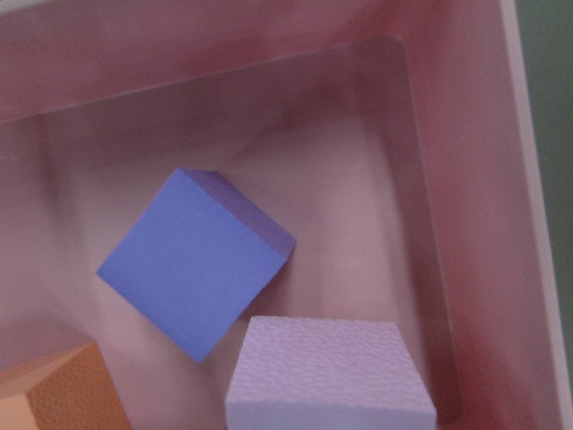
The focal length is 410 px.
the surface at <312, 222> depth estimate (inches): 9
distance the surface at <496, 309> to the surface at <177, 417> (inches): 8
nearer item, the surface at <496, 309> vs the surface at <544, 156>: surface at <496, 309>
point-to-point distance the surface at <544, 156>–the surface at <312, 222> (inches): 5
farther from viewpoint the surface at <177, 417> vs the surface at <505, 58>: surface at <177, 417>
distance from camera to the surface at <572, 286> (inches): 9
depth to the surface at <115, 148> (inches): 9
